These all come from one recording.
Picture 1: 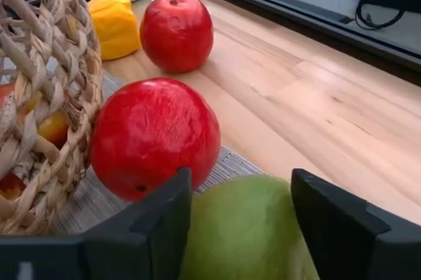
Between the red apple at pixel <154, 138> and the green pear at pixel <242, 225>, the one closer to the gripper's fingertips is the green pear.
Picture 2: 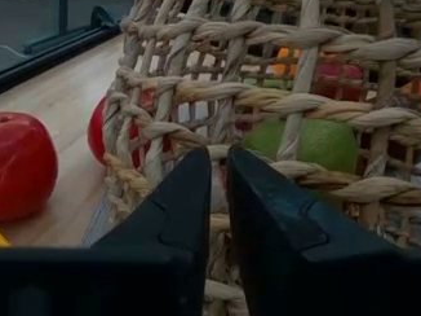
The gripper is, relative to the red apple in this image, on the right.
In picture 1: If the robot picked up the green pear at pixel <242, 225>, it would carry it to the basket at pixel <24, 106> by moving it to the left in the frame.
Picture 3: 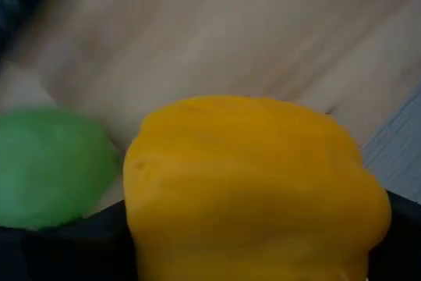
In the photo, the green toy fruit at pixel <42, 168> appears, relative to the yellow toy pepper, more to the left.
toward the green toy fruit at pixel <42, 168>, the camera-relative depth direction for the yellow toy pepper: farther
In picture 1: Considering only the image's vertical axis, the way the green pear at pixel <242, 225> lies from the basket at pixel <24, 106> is down.
